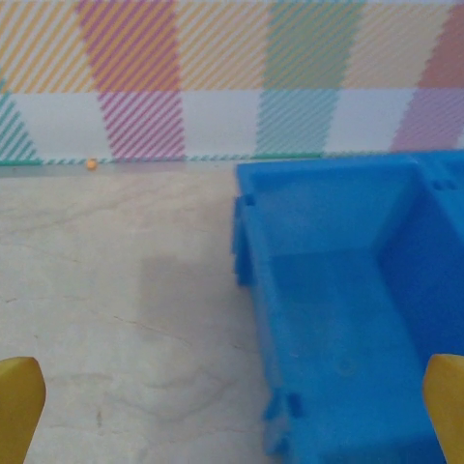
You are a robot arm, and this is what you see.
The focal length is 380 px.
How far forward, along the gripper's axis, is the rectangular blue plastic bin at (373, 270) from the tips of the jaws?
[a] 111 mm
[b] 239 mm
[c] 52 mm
[b]
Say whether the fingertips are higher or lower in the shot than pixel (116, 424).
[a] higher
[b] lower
[a]
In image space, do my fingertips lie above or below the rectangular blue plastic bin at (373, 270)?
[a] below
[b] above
[a]
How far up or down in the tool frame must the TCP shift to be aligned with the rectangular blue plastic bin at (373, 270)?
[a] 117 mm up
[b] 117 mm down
[b]
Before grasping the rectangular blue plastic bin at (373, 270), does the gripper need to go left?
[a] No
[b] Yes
[a]
